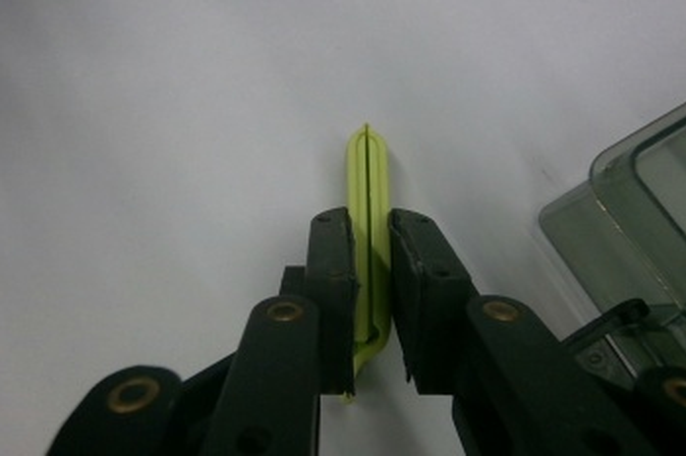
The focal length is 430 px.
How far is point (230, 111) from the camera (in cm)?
12.4
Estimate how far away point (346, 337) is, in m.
0.073
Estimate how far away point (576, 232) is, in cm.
10.3
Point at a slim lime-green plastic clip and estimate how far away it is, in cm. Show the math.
Position in the image: (366, 146)
Edges: (366, 124), (372, 356)
Apparent size = sqrt((372 - 366)^2 + (356 - 124)^2) = 232 px
Real size: about 4.8 cm
Depth = focal length * real size / apparent size = 430 * 4.8 / 232 = 8.9 cm
